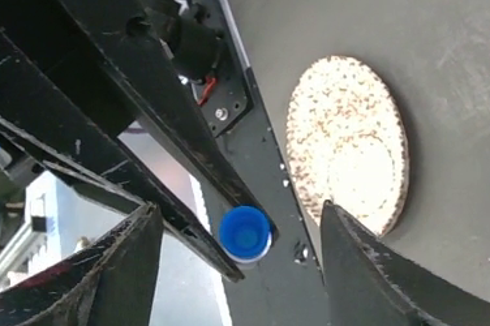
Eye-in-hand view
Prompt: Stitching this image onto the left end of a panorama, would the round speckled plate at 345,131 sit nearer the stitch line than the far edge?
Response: yes

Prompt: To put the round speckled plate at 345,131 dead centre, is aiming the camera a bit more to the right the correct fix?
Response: yes

